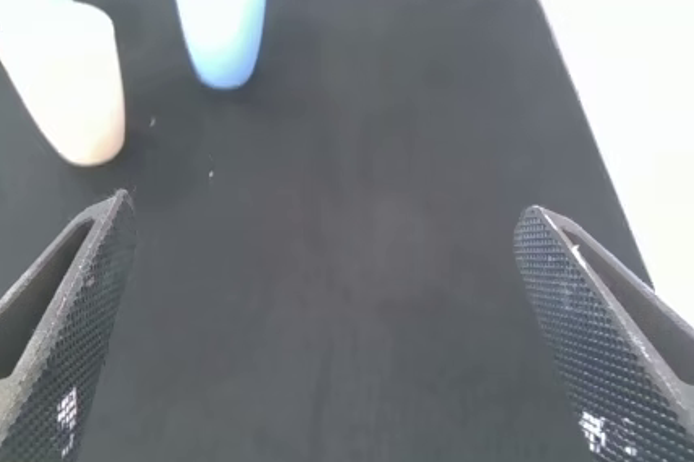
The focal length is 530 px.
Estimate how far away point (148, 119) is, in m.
0.46
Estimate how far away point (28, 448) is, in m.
0.07
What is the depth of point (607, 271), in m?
0.10
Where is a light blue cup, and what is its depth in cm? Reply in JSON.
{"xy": [229, 52], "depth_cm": 45.0}
